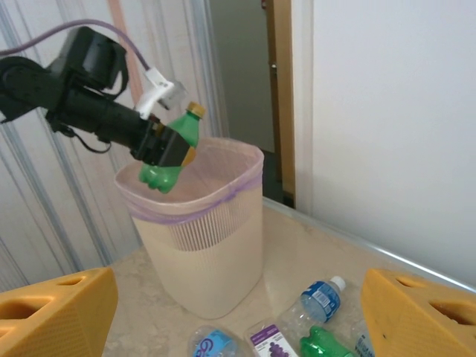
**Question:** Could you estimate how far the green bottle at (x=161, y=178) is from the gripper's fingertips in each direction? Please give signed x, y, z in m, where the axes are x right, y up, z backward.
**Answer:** [-0.122, 0.030, -0.378]

